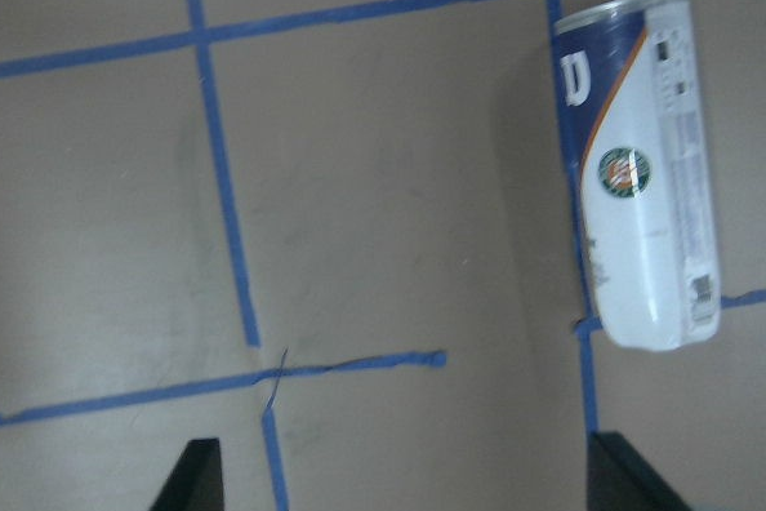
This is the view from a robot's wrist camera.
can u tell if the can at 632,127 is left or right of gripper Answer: right
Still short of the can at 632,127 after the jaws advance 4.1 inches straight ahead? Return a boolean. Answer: true
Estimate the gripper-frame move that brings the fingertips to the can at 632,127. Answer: 5.9 inches to the right; 3.9 inches up; 8.1 inches forward
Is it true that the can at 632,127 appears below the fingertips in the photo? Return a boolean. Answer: false
